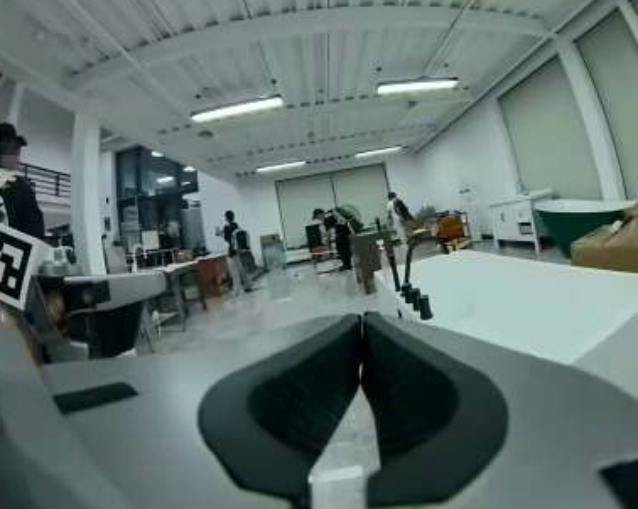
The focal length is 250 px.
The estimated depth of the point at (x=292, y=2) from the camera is 1.6 metres.
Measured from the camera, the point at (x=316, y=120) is 4.2 metres away.
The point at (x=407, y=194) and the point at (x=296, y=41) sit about 4.2 metres from each other.
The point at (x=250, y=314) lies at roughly 3.6 metres from the camera.
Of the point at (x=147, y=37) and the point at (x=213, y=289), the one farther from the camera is the point at (x=213, y=289).
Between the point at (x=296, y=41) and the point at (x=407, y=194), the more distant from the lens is the point at (x=407, y=194).
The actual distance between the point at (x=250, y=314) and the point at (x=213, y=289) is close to 1.8 metres.
